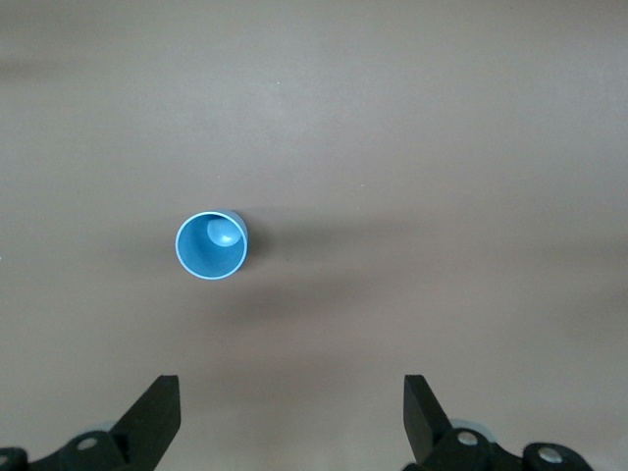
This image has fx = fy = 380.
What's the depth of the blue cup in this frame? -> around 50.8 cm
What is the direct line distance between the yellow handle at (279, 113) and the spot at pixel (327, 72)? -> I can't see the yellow handle here.
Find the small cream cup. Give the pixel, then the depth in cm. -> I can't find the small cream cup in this picture.
